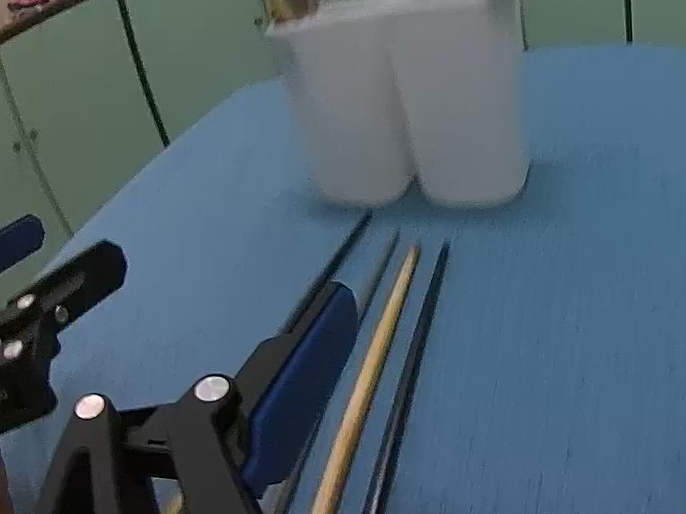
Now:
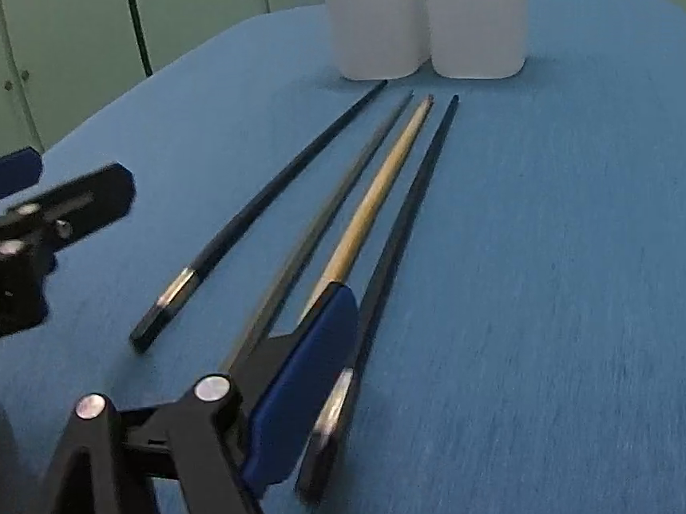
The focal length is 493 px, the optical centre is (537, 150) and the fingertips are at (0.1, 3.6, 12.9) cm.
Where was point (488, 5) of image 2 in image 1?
[477, 123]
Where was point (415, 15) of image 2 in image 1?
[397, 129]
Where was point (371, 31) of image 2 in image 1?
[349, 149]
